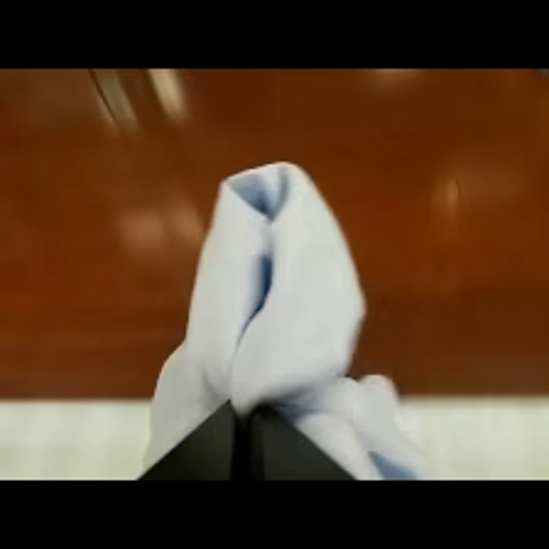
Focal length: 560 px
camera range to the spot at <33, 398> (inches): 30.4
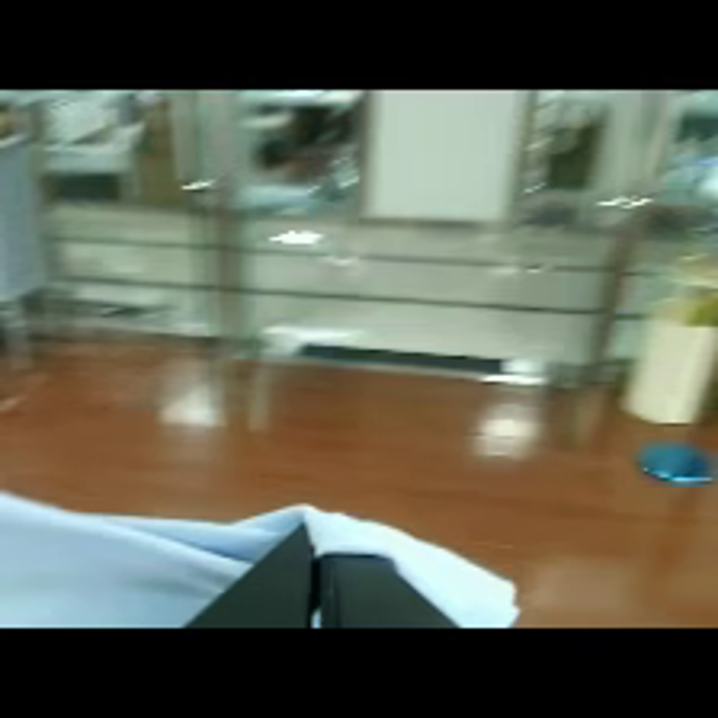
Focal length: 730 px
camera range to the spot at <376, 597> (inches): 5.7
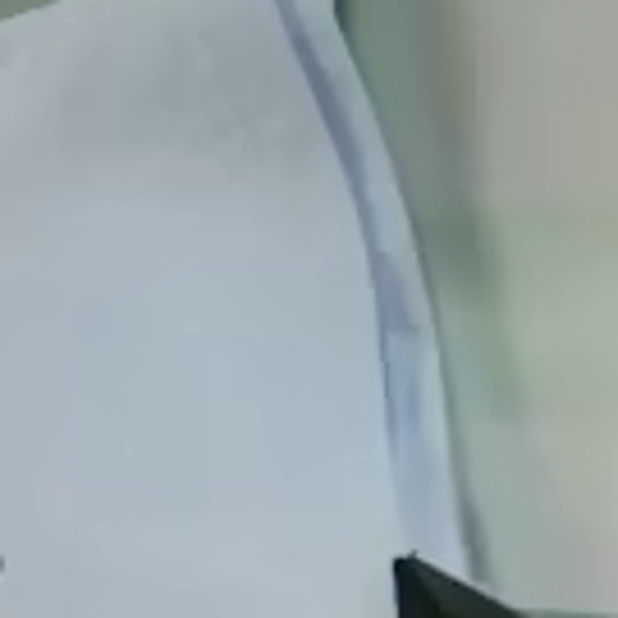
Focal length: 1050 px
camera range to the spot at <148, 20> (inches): 8.6
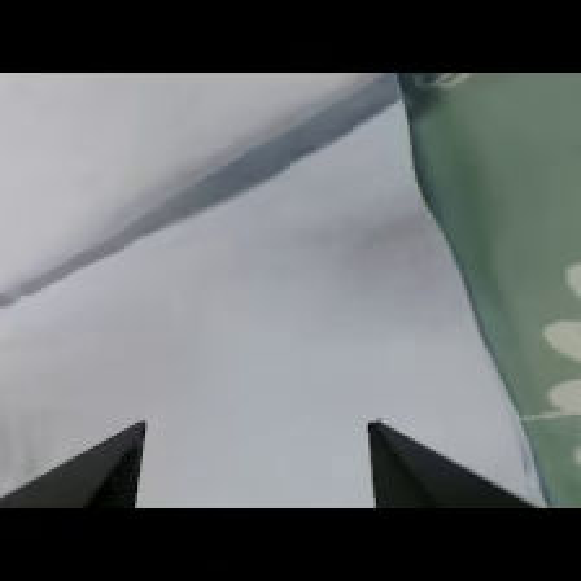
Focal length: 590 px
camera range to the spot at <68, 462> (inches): 6.2
